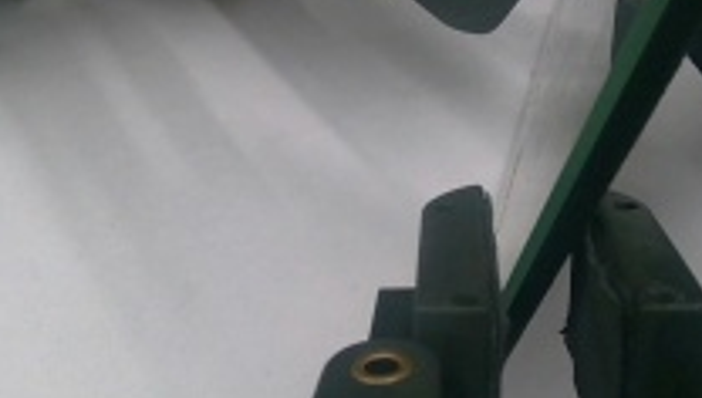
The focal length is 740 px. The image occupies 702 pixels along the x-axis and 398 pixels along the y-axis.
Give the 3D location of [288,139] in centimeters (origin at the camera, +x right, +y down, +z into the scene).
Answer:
(-1.7, -1.7, 22.1)

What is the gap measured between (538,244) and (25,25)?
244 mm

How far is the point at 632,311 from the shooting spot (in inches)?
2.74

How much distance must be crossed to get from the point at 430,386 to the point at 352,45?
0.631 feet

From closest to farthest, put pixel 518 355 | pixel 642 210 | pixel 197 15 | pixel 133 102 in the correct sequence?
pixel 642 210
pixel 518 355
pixel 133 102
pixel 197 15

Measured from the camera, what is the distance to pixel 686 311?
0.068 meters

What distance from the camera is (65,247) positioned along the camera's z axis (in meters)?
0.207

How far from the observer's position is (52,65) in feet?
0.849

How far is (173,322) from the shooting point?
0.186 meters

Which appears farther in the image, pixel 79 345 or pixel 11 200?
pixel 11 200

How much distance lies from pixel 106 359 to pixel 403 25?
139mm

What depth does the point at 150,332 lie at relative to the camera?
0.186 m

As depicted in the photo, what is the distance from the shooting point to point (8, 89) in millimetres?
254

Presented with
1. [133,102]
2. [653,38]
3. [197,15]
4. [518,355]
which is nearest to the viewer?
[653,38]

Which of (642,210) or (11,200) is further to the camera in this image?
(11,200)

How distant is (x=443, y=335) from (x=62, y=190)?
0.568 feet

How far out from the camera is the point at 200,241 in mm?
201

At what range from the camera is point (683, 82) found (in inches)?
8.33

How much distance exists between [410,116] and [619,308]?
0.153 m

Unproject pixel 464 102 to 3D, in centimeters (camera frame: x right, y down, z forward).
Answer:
(3.5, -2.9, 22.1)

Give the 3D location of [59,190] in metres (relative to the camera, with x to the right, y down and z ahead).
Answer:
(-0.080, -0.002, 0.221)

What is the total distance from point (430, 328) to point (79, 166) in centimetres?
17.6

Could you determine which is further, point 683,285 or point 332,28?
point 332,28
